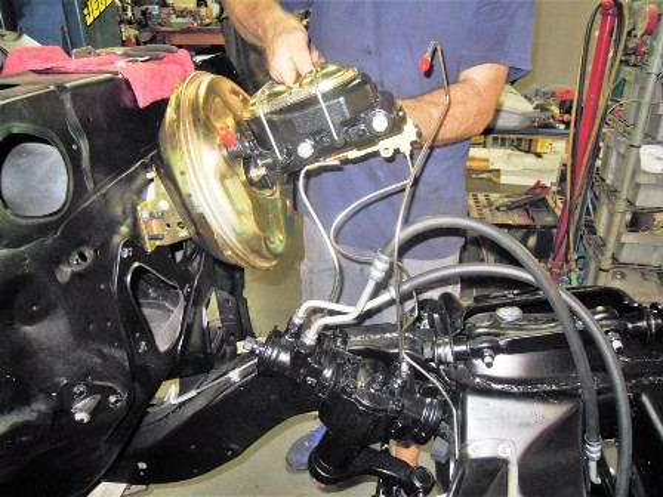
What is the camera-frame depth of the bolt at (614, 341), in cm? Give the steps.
Opposite edges: (610, 331), (621, 351)
Actual size parallel to the image plane: about 3.2 cm
Apparent size = sqrt((621 - 610)^2 + (351 - 331)^2) = 23 px
Focal length: about 540 px
Depth = focal length * actual size / apparent size = 540 * 3.2 / 23 = 75.1 cm
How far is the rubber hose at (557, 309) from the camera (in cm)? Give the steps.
Opposite edges: (403, 228), (599, 437)
Actual size parallel to the image plane: about 40.4 cm
Apparent size = sqrt((599 - 403)^2 + (437 - 228)^2) = 287 px
Depth = focal length * actual size / apparent size = 540 * 40.4 / 287 = 76.0 cm
